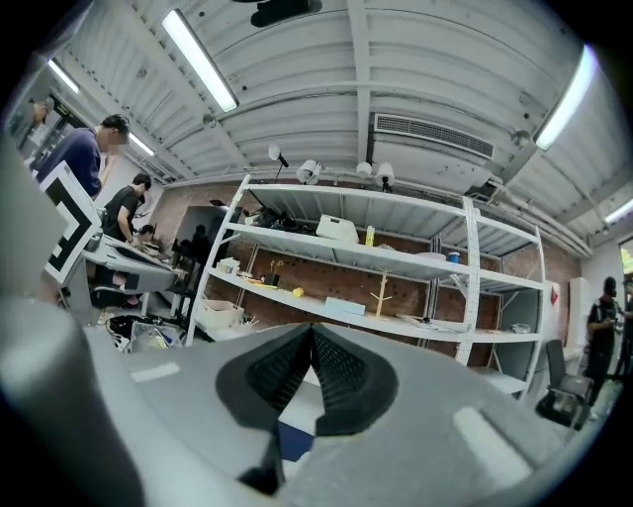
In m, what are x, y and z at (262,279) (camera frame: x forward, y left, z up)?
(1.252, 0.439, -0.255)

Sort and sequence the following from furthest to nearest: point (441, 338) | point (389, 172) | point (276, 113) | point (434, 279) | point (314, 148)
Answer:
point (314, 148)
point (276, 113)
point (434, 279)
point (389, 172)
point (441, 338)

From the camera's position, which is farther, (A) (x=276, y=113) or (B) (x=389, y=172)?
(A) (x=276, y=113)

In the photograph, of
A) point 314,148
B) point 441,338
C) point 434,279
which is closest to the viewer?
point 441,338

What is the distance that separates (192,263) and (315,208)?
1.691 metres

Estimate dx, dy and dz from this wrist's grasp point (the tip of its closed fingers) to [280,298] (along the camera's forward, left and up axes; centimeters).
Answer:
(79.9, 19.8, -25.0)

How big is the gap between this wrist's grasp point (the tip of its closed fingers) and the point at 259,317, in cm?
172.2

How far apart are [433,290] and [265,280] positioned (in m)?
1.540

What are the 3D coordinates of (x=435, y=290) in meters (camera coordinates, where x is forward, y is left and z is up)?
(1.170, -1.174, -0.384)

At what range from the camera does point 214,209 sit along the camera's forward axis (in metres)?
1.598

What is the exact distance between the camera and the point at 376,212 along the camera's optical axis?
1.193m

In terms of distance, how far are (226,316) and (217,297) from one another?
3.196 ft

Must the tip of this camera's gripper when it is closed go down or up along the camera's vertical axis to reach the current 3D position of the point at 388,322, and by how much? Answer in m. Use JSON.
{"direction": "down", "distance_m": 0.343}

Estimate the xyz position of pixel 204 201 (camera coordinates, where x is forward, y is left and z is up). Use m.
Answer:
(2.402, 2.066, 0.931)

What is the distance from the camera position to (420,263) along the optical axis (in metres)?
0.769

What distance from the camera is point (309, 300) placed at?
0.975 m

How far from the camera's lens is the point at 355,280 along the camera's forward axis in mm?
1450

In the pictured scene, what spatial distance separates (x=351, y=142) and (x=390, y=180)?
914 millimetres

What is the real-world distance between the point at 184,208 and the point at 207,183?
28.67 inches

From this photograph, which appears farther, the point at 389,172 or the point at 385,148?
the point at 385,148

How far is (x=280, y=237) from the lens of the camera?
3.400 ft

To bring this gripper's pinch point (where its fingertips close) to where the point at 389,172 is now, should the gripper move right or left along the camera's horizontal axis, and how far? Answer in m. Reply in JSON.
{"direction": "right", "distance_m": 0.623}

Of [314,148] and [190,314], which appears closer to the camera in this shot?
[190,314]

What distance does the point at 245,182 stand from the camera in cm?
131.5

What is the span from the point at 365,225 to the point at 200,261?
182.2 centimetres

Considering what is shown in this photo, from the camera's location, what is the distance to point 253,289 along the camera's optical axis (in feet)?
3.146

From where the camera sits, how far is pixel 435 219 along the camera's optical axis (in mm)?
990
